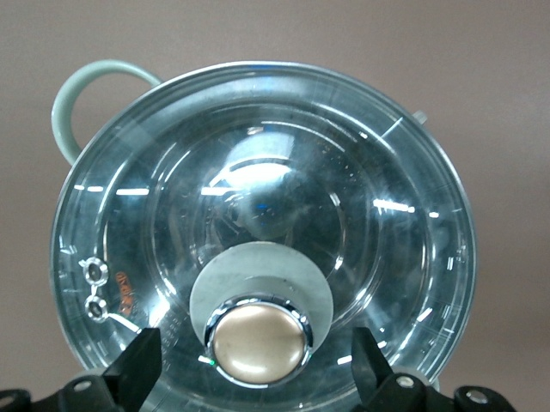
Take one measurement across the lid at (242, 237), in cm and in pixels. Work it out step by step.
Physical size ≈ 23.3 cm
Edges: (52, 237), (473, 237)
Size in pixels = 473 - 52 = 421 px
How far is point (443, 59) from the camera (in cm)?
29.7
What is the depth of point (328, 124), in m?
0.187
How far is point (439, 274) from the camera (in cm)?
19.4
